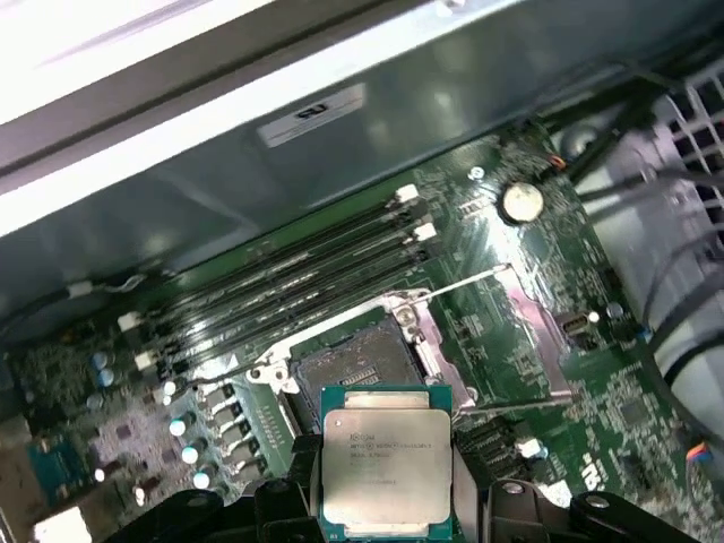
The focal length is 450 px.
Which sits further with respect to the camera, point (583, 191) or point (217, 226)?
point (583, 191)

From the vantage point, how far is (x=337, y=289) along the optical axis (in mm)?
228

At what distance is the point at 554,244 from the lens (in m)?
0.23

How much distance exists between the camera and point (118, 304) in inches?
9.03

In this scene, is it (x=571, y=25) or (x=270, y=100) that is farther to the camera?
(x=571, y=25)

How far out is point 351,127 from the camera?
14.4cm

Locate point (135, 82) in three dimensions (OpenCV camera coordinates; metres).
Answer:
(-0.040, -0.035, 0.080)

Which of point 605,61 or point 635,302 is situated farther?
point 635,302

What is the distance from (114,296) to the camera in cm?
22.0

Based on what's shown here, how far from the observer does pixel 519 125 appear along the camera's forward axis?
0.23 m

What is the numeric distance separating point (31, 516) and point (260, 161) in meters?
0.20

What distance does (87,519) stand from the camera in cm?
20.1

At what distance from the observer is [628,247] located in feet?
0.81

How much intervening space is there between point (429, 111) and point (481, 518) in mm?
131

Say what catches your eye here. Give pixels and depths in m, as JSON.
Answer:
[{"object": "cpu", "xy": [387, 458], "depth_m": 0.148}, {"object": "open socket", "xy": [352, 367], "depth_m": 0.227}]

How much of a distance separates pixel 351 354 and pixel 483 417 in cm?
7.5

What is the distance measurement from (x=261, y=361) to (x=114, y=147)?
15.9 cm

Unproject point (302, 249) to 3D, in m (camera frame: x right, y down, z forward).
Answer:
(-0.029, -0.014, 0.229)
